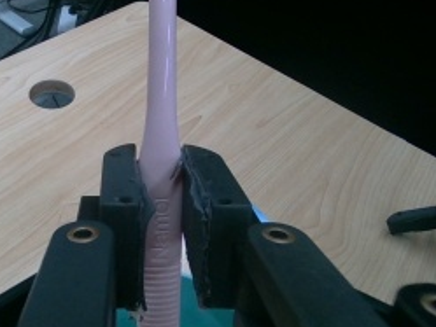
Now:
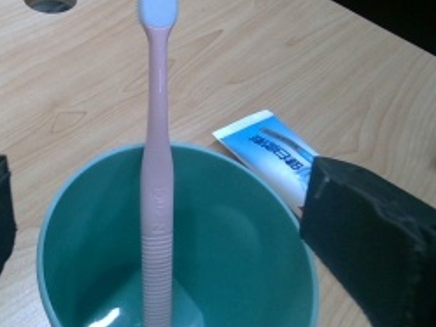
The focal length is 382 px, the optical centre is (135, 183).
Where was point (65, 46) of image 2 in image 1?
[67, 140]
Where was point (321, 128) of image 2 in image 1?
[287, 205]
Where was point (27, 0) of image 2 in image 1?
[32, 97]
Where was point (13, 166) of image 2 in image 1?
[28, 257]
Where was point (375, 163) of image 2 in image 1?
[334, 235]
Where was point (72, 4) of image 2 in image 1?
[71, 97]
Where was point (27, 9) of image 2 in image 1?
[32, 106]
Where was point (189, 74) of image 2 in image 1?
hidden
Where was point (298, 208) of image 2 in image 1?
hidden
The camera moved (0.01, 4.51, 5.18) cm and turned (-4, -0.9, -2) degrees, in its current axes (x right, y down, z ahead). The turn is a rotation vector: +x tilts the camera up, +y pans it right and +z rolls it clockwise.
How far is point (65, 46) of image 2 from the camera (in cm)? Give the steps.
Match in image 1: (67, 140)
Lens distortion: small
With the camera's turn undone = (67, 140) rotated by (4, 0.9, 2) degrees = (75, 111)
Disparity in y = 111 - 46 = 65 px
Pixels from centre = 111 - 183 = -72 px
Depth = (focal length * move down - pixels from centre * move ahead) / disparity = (382 * 4.51 - (-72) * 5.18) / 65 = (1722.82 - (-372.96)) / 65 = 2095.78 / 65 = 32.2 cm
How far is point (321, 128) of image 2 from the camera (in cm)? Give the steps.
Match in image 1: (287, 205)
Lens distortion: small
With the camera's turn undone = (287, 205) rotated by (4, 0.9, 2) degrees = (293, 184)
Disparity in y = 184 - 128 = 56 px
Pixels from centre = 184 - 183 = 1 px
Depth = (focal length * move down - pixels from centre * move ahead) / disparity = (382 * 4.51 - 1 * 5.18) / 56 = (1722.82 - 5.18) / 56 = 1717.64 / 56 = 30.7 cm
